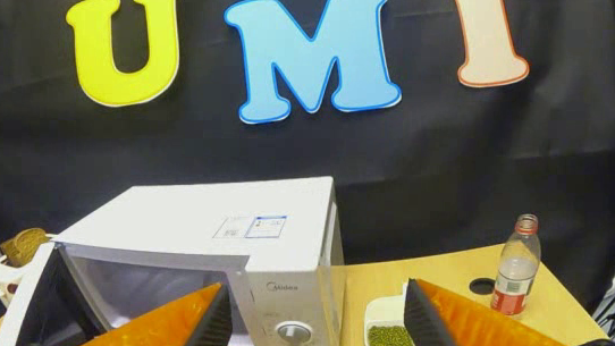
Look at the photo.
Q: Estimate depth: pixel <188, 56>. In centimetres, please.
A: roughly 66 cm
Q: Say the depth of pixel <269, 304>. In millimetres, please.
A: roughly 372 mm
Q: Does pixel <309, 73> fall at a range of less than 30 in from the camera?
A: yes
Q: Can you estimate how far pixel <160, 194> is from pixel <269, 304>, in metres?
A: roughly 0.34 m
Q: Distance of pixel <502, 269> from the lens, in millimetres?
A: roughly 425 mm
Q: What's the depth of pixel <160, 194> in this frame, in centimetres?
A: roughly 60 cm
